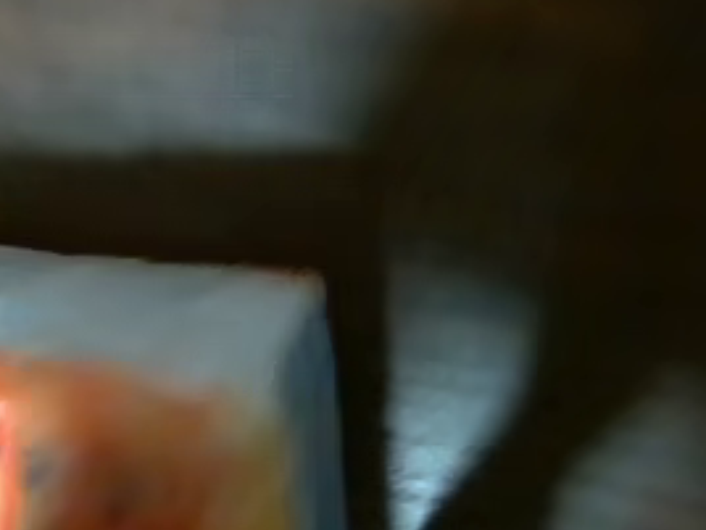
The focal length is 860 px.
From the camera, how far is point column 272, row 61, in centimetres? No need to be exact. 8 cm.
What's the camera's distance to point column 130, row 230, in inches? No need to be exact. 4 in.
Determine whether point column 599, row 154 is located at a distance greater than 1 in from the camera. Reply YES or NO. YES.
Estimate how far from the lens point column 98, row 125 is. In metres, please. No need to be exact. 0.09 m.
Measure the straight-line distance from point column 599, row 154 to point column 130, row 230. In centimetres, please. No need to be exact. 5 cm.
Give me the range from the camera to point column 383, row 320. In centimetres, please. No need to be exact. 9 cm.
